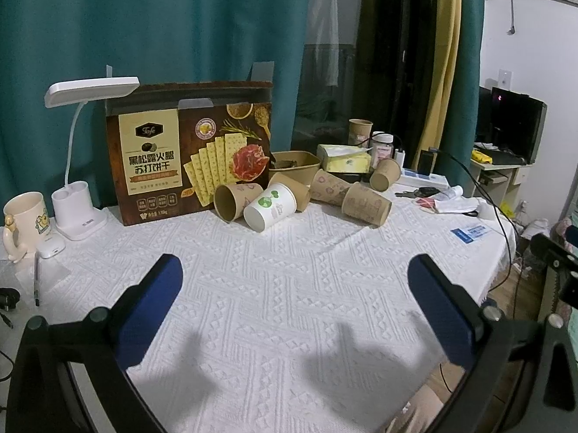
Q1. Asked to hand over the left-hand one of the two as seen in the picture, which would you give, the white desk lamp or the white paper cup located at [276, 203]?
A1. the white desk lamp

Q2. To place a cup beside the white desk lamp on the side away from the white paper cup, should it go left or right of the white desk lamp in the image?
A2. left

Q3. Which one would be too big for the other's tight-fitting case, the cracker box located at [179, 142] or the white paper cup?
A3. the cracker box

